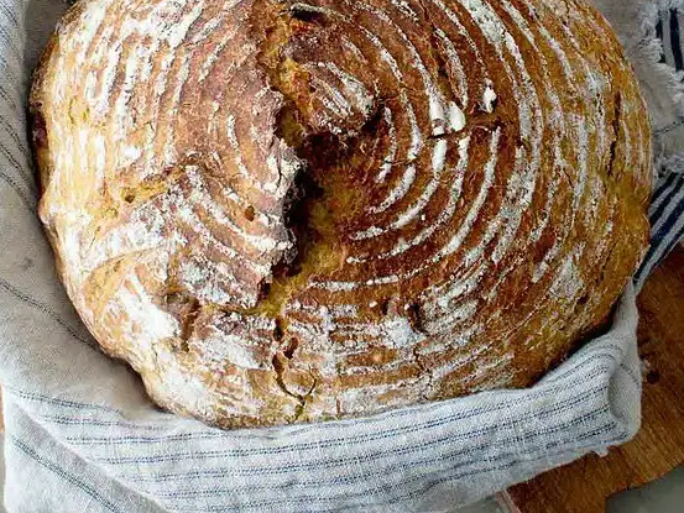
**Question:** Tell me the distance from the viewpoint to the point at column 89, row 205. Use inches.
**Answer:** 21.8 inches.

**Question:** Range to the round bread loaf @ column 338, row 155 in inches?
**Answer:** 21.0 inches.

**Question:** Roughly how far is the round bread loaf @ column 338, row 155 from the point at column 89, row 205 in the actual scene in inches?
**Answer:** 3.5 inches.

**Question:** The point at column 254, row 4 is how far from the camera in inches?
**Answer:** 21.4 inches.

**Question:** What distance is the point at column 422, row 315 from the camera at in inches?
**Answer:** 21.3 inches.

